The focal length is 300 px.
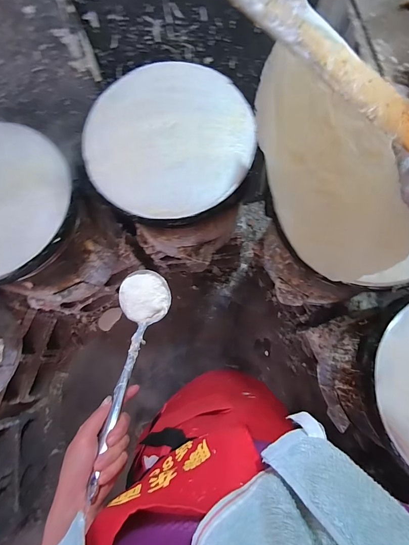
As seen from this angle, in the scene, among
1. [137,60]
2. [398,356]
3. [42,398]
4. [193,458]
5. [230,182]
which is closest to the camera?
[193,458]

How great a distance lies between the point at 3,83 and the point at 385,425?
113.8cm

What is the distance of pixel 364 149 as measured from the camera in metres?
0.379

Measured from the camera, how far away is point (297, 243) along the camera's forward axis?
59.7 centimetres

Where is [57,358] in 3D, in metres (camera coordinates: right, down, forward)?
(-0.729, 0.428, 1.512)

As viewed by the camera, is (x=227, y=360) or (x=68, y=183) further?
(x=227, y=360)

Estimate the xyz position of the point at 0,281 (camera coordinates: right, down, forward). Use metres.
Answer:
(-0.442, 0.020, 0.669)

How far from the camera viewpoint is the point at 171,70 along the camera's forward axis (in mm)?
734

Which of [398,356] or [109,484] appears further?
[398,356]

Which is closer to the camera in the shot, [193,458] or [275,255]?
[193,458]

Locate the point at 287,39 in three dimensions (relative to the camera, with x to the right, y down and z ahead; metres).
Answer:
(0.057, -0.158, 0.210)

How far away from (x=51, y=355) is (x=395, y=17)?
1793 mm

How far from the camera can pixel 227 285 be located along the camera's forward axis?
62.49 inches

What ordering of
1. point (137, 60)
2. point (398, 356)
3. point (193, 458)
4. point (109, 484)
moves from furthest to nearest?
point (137, 60)
point (398, 356)
point (109, 484)
point (193, 458)

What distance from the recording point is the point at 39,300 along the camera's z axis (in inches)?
42.34

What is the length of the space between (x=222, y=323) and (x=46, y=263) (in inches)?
38.67

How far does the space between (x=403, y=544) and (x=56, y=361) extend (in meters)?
1.600

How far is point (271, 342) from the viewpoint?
4.985 ft

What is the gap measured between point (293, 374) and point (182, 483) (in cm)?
129.1

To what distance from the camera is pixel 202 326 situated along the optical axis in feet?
5.099

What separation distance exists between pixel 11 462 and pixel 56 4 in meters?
1.519

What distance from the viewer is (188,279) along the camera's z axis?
1.586 meters

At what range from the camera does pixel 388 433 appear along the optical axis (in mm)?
540
